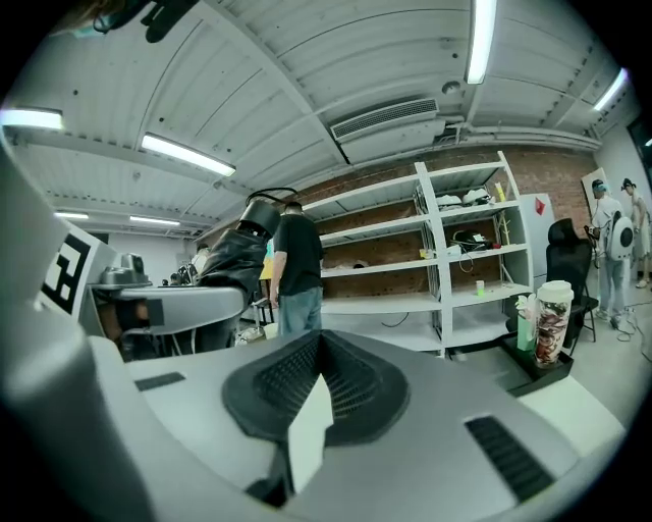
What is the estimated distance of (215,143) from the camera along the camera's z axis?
59.46 inches

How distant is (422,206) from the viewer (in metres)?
1.71

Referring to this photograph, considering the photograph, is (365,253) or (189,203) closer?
(365,253)

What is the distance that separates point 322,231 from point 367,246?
743mm

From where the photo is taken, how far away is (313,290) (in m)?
1.14

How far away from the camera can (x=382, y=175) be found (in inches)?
79.50

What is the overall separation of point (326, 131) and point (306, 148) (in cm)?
59.2

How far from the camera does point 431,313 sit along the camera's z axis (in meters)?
1.65

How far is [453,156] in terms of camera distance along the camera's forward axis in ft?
5.07

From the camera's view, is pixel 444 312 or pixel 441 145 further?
pixel 441 145

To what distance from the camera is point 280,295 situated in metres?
1.08

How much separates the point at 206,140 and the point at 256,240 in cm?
244.1

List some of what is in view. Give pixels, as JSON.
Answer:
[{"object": "umbrella", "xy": [229, 268]}]

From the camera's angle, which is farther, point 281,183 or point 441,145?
point 281,183

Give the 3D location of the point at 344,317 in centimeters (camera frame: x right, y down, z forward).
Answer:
(29.9, 87.5, 216.5)

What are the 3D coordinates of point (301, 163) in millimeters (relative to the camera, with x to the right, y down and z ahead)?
(-398, -1609, 2375)

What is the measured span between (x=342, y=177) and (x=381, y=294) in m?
1.86

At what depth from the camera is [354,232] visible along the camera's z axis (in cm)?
156.1
